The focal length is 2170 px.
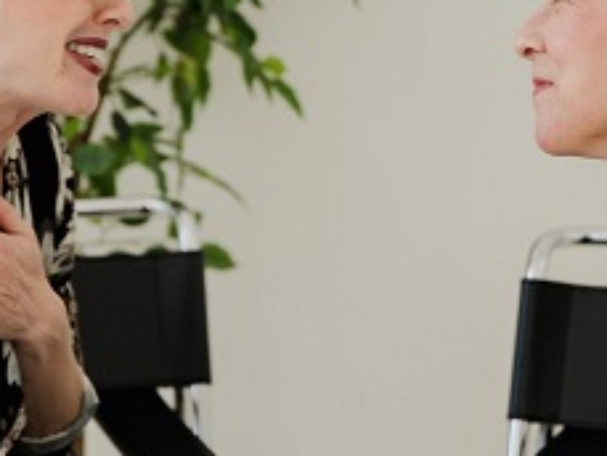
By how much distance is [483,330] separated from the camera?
3.43 m

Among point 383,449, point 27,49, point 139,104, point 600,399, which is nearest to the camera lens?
point 27,49

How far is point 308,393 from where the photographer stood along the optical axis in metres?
3.46

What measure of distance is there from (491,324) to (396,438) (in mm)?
245

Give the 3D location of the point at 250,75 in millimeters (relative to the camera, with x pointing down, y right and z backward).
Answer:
(-207, -72, -2939)

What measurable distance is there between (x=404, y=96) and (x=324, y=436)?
0.57 meters

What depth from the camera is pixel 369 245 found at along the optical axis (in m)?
3.40

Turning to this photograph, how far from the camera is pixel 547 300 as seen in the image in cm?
247

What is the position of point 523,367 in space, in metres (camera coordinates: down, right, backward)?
(0.16, 0.25, -2.45)

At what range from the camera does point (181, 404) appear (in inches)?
103

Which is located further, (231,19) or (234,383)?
(234,383)

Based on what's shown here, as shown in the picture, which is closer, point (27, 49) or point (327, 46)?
point (27, 49)

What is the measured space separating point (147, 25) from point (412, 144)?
20.4 inches

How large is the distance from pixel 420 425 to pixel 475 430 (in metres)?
0.09

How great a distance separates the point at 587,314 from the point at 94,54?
0.72 m

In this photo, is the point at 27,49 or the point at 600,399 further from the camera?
the point at 600,399

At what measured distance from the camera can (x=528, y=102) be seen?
11.0ft

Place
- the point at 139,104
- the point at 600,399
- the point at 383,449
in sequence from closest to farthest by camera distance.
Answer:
the point at 600,399, the point at 139,104, the point at 383,449

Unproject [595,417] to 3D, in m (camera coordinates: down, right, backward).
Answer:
(0.21, 0.33, -2.44)

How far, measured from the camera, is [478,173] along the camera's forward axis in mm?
3377

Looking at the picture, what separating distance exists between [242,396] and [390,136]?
0.48 meters

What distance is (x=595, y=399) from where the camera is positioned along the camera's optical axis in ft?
8.02

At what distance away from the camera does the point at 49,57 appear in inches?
78.0
